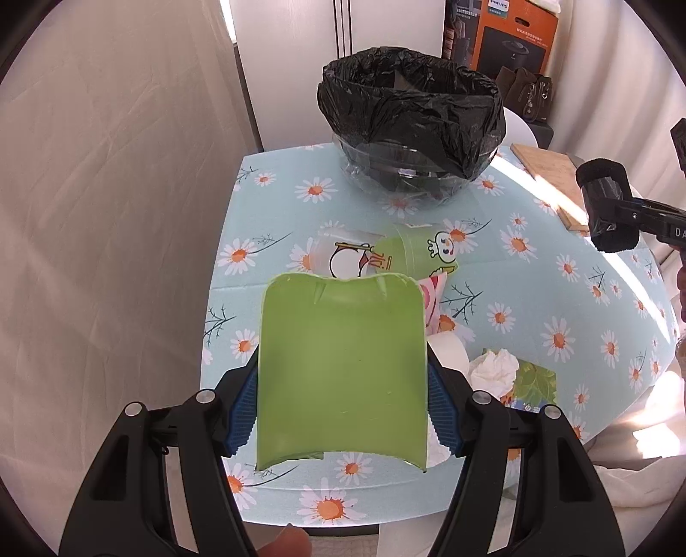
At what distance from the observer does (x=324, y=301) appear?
0.11m

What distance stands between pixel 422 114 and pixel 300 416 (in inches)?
9.93

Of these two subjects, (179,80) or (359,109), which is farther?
(179,80)

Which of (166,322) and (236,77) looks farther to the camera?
(236,77)

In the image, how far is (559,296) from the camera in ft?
0.93

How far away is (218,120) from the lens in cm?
74.1

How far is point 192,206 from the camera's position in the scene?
0.62m

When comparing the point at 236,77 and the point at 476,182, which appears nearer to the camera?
the point at 476,182

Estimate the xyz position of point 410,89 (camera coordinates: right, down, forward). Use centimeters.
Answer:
(12.1, -33.8, 37.2)

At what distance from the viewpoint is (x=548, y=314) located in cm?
27.3

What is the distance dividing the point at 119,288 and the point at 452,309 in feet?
1.70

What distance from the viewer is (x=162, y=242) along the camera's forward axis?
482mm

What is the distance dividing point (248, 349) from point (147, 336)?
0.30m

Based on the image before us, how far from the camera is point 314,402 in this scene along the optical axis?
0.10 metres

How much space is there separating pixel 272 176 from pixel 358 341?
401mm

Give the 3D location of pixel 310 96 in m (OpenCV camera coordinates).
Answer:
(-0.164, -0.931, 1.113)

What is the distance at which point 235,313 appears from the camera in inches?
11.81
